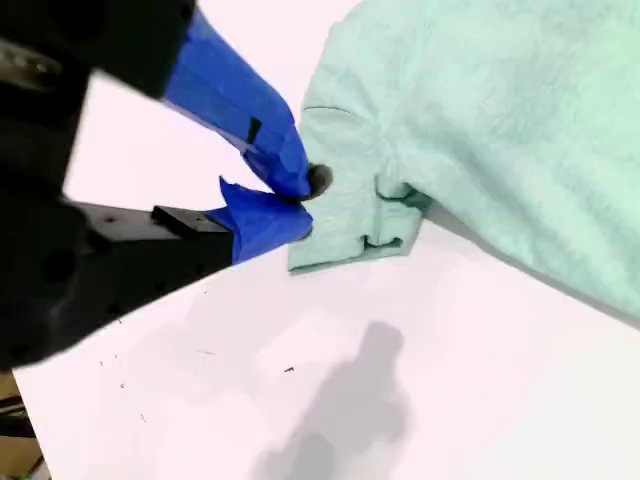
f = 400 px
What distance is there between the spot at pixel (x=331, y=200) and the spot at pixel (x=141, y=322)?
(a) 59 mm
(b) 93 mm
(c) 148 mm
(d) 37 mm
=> c
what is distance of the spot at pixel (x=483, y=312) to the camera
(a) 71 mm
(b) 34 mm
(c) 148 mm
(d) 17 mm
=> c
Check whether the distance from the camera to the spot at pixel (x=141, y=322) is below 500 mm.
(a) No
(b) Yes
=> b
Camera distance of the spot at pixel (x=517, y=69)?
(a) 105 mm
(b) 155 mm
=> b
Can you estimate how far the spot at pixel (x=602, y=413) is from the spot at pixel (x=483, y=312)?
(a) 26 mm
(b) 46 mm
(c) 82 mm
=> b
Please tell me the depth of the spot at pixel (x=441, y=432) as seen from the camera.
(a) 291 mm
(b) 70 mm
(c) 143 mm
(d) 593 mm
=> c
